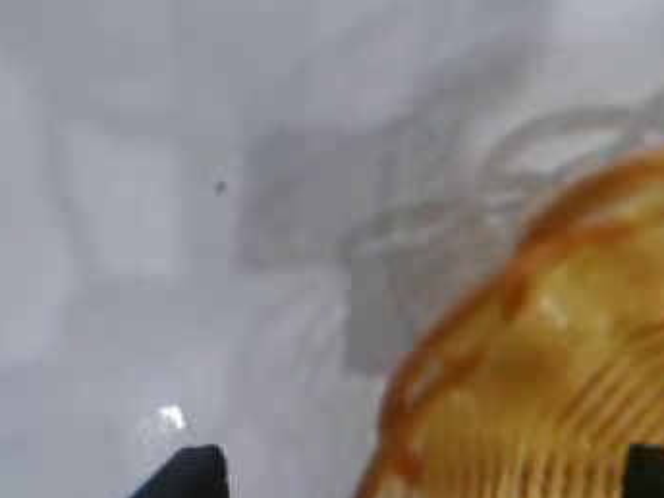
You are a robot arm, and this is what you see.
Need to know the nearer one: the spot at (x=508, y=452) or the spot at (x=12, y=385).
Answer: spot at (x=508, y=452)
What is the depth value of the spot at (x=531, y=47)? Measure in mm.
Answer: 168
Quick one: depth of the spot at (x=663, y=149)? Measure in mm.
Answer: 166
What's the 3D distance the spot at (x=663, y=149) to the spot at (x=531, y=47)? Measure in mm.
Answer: 28
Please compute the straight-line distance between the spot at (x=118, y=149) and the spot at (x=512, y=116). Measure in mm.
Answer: 69
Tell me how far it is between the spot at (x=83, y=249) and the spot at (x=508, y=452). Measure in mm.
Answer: 83
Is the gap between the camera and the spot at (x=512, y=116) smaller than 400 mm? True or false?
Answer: True.
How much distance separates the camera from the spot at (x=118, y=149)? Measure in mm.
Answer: 180
